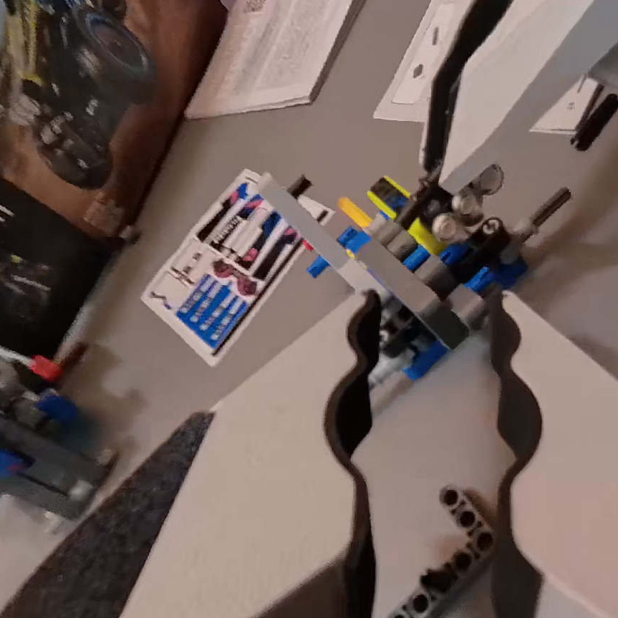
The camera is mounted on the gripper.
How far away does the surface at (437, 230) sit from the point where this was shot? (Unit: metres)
0.146 m

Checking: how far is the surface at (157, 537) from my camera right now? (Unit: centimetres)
7.8 cm

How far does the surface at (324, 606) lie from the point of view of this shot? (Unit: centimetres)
6.7 cm

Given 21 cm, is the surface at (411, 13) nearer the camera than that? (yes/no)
no

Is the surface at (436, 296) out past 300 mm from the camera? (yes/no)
no

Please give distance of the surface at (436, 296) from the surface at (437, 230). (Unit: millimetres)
19 mm

